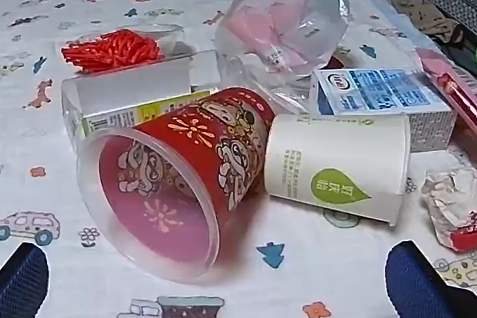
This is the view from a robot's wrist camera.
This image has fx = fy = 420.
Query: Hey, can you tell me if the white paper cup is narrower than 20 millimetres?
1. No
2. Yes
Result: 1
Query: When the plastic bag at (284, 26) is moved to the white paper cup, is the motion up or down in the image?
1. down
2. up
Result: 1
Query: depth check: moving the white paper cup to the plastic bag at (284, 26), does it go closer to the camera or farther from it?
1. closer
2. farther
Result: 2
